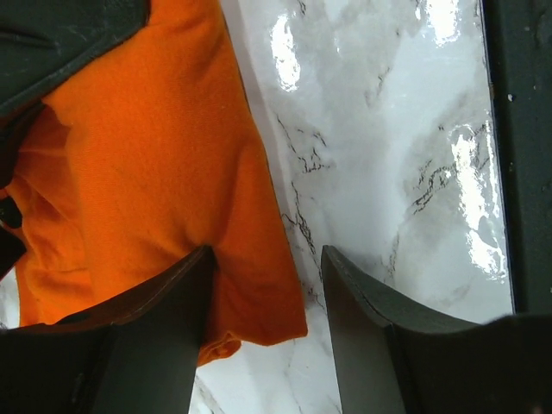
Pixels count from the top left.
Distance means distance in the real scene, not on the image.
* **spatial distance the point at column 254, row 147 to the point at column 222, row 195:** 0.9 inches
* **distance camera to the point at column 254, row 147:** 5.6 inches
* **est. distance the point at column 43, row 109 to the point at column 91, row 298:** 3.9 inches
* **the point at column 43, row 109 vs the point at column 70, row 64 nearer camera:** the point at column 70, row 64
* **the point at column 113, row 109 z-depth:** 5.3 inches
